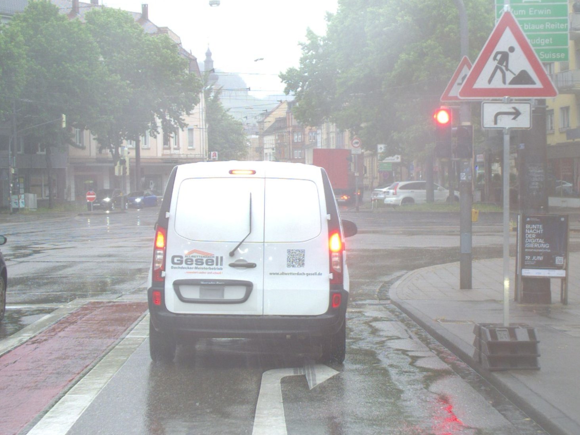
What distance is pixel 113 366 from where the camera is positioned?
1181 centimetres

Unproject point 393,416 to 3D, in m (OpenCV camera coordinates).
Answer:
(0.72, 1.38, 9.45)

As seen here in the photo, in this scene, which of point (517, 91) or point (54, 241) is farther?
point (54, 241)

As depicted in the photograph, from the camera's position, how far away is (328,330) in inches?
447

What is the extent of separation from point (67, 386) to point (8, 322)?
235 cm

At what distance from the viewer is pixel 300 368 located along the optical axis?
37.9 feet

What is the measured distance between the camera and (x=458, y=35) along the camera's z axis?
19.2 meters

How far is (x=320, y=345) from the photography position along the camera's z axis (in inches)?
458

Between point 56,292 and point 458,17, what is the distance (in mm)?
9650

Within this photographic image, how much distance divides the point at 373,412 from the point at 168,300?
252cm

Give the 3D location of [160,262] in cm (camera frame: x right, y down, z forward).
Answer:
(-108, 37, 1137)

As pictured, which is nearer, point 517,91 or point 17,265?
point 517,91

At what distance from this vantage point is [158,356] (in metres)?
11.4

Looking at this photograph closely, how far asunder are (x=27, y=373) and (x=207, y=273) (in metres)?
1.73

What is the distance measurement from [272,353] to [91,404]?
6.53 feet

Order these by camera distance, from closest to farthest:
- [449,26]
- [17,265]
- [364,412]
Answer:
[364,412] < [17,265] < [449,26]

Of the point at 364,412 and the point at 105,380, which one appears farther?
the point at 105,380

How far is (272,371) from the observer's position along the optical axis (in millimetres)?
11355

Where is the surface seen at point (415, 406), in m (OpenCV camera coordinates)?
(1.00, 1.50, 10.89)

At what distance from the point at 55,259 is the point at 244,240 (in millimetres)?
2642

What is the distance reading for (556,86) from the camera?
1118cm

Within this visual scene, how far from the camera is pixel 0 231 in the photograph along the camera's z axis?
12863 mm

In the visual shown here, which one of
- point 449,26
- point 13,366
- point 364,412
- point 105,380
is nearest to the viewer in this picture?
point 364,412
